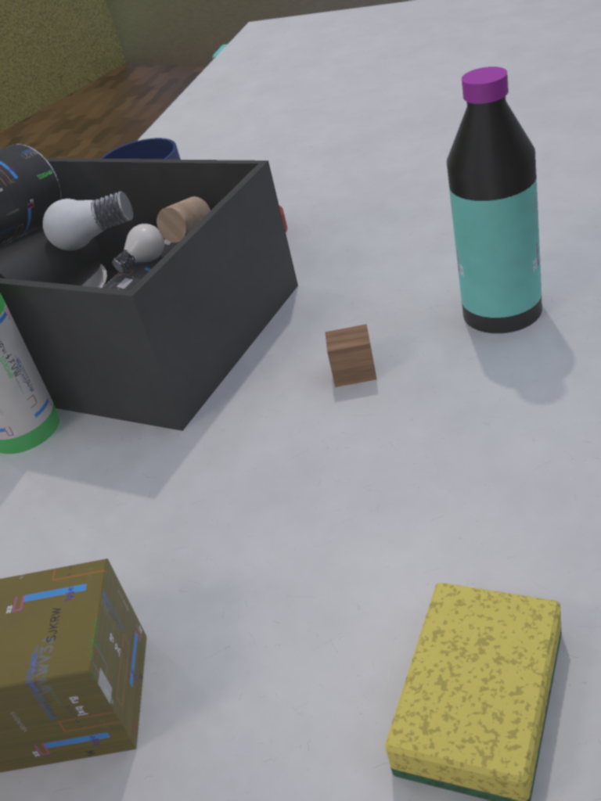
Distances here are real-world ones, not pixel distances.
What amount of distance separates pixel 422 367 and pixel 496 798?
335mm

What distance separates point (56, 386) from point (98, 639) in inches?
12.03

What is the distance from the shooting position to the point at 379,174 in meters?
0.94

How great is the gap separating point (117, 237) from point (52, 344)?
214mm

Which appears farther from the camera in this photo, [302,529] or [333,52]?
[333,52]

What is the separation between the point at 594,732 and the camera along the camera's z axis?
424 millimetres

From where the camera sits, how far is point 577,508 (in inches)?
20.98

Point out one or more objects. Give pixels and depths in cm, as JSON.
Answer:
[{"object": "bulb", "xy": [84, 219], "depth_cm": 73.8}, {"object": "cylinder", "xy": [181, 218], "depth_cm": 72.4}]

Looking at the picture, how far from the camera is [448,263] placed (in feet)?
2.55

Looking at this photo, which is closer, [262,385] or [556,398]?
[556,398]

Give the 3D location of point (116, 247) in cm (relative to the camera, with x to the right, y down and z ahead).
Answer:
(-17.7, -14.7, 86.2)

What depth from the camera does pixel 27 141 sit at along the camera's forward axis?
3763 mm

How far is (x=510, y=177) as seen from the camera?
60.4 cm

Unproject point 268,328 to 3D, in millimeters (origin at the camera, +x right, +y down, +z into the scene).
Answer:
(-27, -60, 754)

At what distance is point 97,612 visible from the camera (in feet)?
1.48

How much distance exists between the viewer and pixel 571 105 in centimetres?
97.8

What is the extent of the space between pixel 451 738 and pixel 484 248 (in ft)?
1.17
